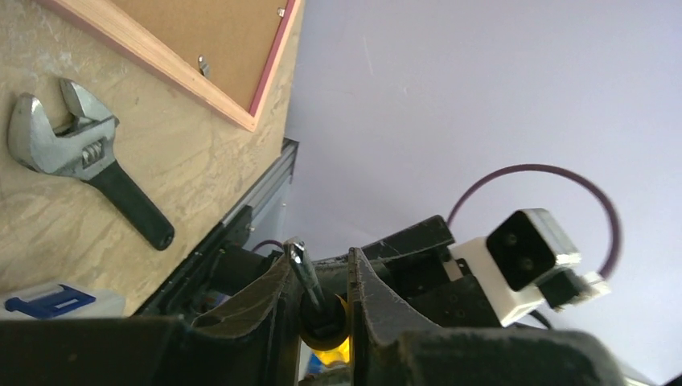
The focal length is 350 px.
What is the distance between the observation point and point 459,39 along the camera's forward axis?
20.27 inches

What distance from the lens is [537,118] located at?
0.55m

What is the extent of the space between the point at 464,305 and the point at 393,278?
0.159 ft

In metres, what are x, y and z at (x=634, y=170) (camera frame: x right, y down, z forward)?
(0.464, -0.040, 0.549)

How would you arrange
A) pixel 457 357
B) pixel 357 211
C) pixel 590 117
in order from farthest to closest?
pixel 357 211 > pixel 590 117 > pixel 457 357

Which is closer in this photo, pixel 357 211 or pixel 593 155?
pixel 593 155

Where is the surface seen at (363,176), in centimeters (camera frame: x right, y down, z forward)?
(3.4, -3.8, 67.3)

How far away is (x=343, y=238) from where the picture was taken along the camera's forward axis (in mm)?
760

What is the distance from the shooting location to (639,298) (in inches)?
26.19

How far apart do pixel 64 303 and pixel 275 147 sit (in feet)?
1.35

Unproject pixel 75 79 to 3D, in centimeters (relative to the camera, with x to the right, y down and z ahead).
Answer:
(-14.3, -6.2, 18.0)

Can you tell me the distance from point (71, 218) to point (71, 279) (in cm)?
4.7

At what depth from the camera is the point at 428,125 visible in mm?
593

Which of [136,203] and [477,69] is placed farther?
[477,69]

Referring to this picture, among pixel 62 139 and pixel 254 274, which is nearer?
pixel 62 139

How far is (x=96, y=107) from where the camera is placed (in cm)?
18.5

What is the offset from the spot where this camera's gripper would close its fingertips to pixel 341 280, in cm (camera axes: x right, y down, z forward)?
(0.5, 2.4, 4.9)

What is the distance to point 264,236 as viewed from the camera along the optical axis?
2.190ft

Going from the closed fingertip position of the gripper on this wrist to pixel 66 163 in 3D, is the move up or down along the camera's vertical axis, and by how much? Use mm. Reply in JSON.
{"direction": "up", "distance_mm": 41}

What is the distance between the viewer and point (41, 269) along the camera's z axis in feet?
0.65

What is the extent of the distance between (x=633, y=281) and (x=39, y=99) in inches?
34.30

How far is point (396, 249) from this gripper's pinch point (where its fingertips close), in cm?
8.6

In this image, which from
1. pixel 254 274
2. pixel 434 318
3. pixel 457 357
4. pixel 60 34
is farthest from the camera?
pixel 254 274

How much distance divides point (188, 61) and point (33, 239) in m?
0.15

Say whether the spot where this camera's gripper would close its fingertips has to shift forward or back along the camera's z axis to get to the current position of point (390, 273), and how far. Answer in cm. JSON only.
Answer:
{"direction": "forward", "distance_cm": 8.5}

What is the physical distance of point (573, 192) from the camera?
1.936 ft

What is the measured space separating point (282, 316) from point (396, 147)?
1.878 ft
